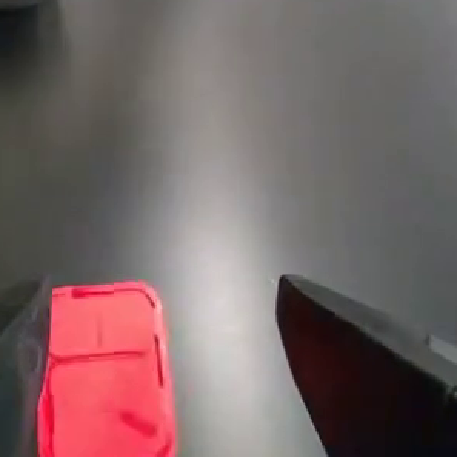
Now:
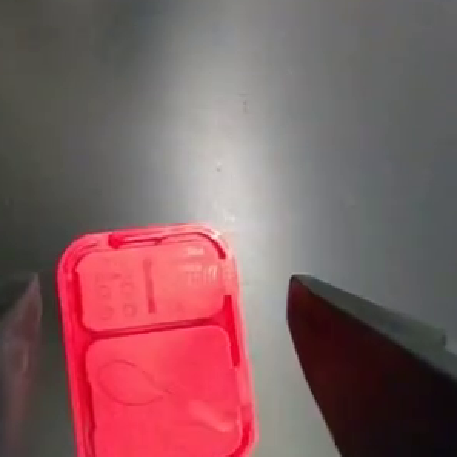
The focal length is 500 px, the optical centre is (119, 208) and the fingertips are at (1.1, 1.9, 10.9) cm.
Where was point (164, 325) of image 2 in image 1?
[110, 355]
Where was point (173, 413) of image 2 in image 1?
[112, 423]
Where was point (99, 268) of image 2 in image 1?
[64, 311]
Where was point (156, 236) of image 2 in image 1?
[106, 290]
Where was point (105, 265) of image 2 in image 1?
[68, 309]
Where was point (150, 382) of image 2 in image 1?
[97, 398]
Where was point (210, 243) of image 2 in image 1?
[145, 297]
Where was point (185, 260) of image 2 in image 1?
[126, 308]
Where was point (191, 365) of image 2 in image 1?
[128, 386]
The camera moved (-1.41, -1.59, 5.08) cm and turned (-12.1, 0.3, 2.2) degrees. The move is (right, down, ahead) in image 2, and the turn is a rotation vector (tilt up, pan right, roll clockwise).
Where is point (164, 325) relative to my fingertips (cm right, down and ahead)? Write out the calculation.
Same point in image 1: (110, 355)
Lens distortion: small
With the camera's turn undone = (110, 355) rotated by (12.1, -0.3, -2.2) degrees = (111, 246)
Parallax in y = 246 - 325 = -79 px
Pixels from centre = 246 - 208 = 38 px
Depth = (focal length * move down - pixels from centre * move ahead) / parallax = (500 * (-1.59) - 38 * 5.08) / (-79) = (-795 - 193.04) / (-79) = -988.04 / (-79) = 12.5 cm
Right of the camera = (x - centre x) * depth / focal length = (164 - 119) * 12.5 / 500 = 1.1 cm
Down from the camera = (y - centre y) * depth / focal length = (325 - 208) * 12.5 / 500 = 2.9 cm
From the fingertips = (right, down, depth) - fingertips = (1.1, 2.9, 12.5) - (1.1, 1.9, 10.9) = (0.0, 1.0, 1.6) cm
Between the fingers? maybe
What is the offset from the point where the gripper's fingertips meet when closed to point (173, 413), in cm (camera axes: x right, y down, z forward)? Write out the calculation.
Same point in image 1: (112, 423)
Lens distortion: small
With the camera's turn undone = (112, 423) rotated by (12.1, -0.3, -2.2) degrees = (116, 307)
Parallax in y = 307 - 413 = -106 px
Pixels from centre = 307 - 208 = 99 px
Depth = (focal length * move down - pixels from centre * move ahead) / parallax = (500 * (-1.59) - 99 * 5.08) / (-106) = (-795 - 502.92) / (-106) = -1297.92 / (-106) = 12.2 cm
Right of the camera = (x - centre x) * depth / focal length = (173 - 119) * 12.2 / 500 = 1.3 cm
Down from the camera = (y - centre y) * depth / focal length = (413 - 208) * 12.2 / 500 = 5.0 cm
From the fingertips = (right, down, depth) - fingertips = (1.3, 5.0, 12.2) - (1.1, 1.9, 10.9) = (0.2, 3.1, 1.3) cm
Between the fingers? no
